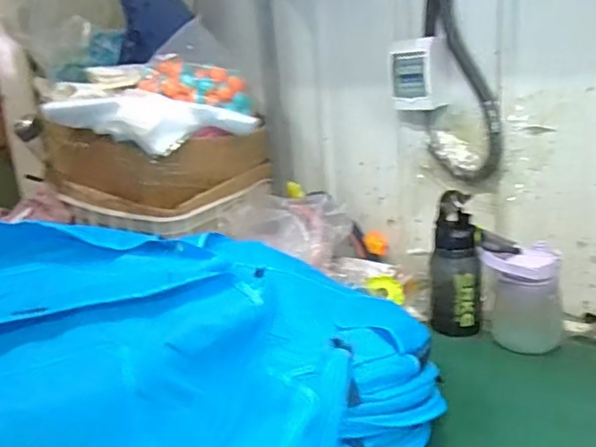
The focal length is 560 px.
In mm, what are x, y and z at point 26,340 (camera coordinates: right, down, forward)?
(-281, 121, 581)

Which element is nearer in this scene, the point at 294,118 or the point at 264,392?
the point at 264,392

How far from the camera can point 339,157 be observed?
127.2cm

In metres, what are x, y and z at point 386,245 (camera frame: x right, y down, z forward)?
(0.200, 0.050, 1.272)

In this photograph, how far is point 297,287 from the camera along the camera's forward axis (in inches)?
33.08

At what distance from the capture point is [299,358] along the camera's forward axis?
0.656 metres

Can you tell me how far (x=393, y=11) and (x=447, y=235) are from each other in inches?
18.24

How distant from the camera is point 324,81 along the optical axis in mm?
1256

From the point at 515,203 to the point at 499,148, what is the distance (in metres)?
0.107

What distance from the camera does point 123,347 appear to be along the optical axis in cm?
55.6

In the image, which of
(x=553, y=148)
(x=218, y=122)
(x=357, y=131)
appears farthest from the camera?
(x=357, y=131)

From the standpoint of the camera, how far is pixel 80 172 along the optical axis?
125.6 cm

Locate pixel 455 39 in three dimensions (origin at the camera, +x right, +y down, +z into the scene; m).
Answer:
(0.285, -0.333, 1.018)

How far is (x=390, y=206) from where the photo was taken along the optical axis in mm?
1233

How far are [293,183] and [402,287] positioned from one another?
37.7 centimetres

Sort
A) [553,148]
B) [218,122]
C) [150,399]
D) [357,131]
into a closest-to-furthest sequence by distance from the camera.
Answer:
[150,399] < [553,148] < [218,122] < [357,131]

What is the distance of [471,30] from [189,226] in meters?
0.659

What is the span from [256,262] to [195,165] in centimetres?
40.3

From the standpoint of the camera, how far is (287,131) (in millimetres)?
1315

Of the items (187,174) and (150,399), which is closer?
(150,399)

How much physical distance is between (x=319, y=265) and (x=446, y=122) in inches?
15.08

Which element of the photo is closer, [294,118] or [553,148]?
[553,148]

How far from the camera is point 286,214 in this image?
1122 mm
